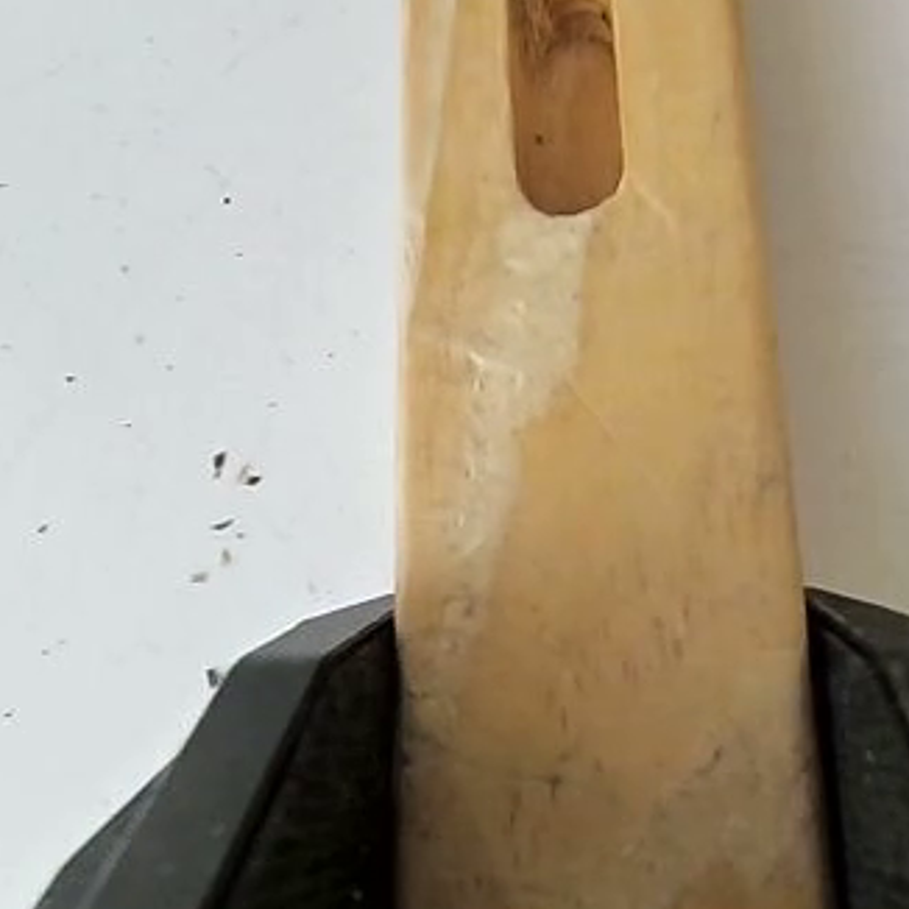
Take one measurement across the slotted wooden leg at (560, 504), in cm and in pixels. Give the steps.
True size ≈ 3.9 cm
Edge pixels: (400, 504), (790, 504)
Size in the image = 790 - 400 = 390 px
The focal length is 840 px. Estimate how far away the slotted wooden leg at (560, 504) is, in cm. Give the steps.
Depth = focal length · true size / size in the image = 840 · 3.9 / 390 = 8.4 cm
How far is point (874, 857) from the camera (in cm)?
6.9
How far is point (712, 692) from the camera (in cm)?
7.7
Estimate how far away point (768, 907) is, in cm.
7.2
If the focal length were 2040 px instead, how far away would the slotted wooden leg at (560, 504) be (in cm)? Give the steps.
Depth = focal length · true size / size in the image = 2040 · 3.9 / 390 = 20.4 cm
